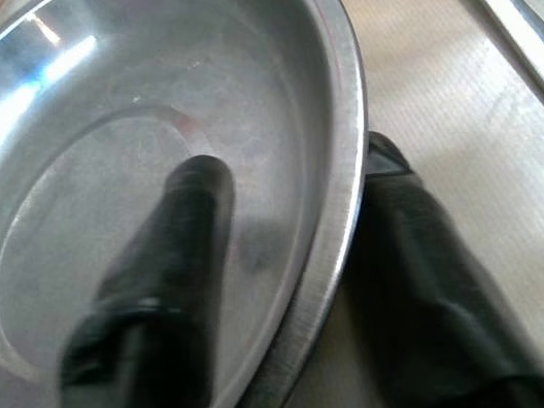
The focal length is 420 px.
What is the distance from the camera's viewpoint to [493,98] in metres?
0.094

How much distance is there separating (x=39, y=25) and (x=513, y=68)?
0.175m

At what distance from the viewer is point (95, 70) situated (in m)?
0.170

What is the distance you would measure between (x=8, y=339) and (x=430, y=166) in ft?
0.445

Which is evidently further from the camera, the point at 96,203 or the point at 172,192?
the point at 96,203

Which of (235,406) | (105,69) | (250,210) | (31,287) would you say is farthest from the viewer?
(105,69)

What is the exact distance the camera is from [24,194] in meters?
0.168

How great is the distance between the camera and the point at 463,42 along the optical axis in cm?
10.5

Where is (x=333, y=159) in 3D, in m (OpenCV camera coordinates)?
(0.010, -0.008, 0.070)

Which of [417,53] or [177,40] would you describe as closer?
[417,53]

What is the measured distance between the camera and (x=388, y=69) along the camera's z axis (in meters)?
0.110

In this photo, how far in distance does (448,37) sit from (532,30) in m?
0.019

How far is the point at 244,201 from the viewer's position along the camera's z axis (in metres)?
0.112

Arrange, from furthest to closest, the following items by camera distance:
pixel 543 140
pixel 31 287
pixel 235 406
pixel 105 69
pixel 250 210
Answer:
pixel 105 69 > pixel 31 287 > pixel 250 210 > pixel 543 140 > pixel 235 406

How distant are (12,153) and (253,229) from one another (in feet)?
0.421

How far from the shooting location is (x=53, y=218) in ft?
0.496

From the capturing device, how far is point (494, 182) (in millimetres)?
85

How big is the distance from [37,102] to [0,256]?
0.067 m

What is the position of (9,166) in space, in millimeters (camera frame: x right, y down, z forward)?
(-110, -16, 175)

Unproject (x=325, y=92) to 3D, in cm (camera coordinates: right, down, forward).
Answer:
(1.1, -2.3, 8.6)

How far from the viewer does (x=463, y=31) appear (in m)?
0.106

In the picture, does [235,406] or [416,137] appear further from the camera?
[416,137]

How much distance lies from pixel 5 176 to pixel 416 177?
16.7cm
